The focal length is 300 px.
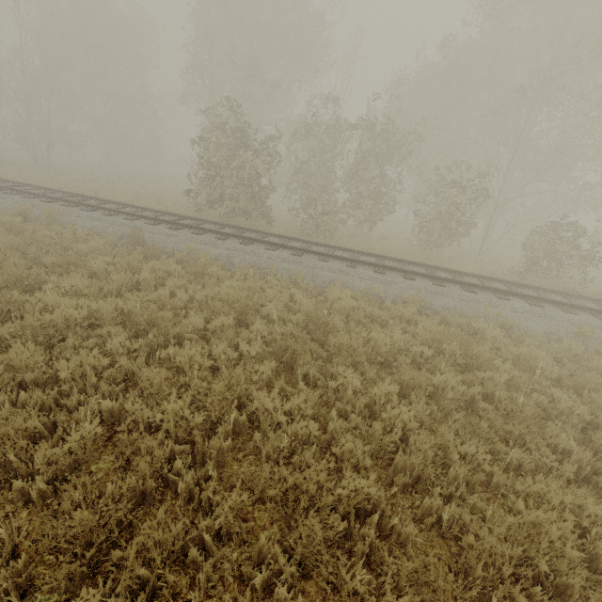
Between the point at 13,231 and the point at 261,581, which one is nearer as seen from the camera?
the point at 261,581

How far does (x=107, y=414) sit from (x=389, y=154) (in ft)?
56.2

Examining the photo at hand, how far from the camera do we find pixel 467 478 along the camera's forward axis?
3.84m

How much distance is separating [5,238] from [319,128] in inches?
619

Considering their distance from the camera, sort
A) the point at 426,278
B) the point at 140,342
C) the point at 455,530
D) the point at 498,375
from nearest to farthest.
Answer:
the point at 455,530 < the point at 140,342 < the point at 498,375 < the point at 426,278

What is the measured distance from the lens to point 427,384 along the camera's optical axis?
5758 mm

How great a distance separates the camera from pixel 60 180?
69.5ft

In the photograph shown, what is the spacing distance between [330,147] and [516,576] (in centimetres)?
1812

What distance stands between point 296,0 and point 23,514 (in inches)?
1269

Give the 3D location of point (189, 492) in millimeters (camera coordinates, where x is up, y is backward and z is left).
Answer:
(-2121, -3336, 1235)

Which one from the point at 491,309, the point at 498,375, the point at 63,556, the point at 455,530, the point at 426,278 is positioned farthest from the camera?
the point at 426,278

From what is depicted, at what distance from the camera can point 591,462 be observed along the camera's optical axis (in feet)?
14.2

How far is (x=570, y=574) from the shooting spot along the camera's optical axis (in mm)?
2873

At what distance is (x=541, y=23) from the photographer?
63.8 feet

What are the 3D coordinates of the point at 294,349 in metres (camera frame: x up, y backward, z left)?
(-0.89, -5.51, 0.11)

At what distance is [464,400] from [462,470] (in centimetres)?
181

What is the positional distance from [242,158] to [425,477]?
14771 mm

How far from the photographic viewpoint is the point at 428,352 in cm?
630

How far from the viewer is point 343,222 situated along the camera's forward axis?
55.4ft

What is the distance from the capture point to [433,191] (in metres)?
16.1

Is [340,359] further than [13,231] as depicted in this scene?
No

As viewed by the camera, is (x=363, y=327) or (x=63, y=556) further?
(x=363, y=327)
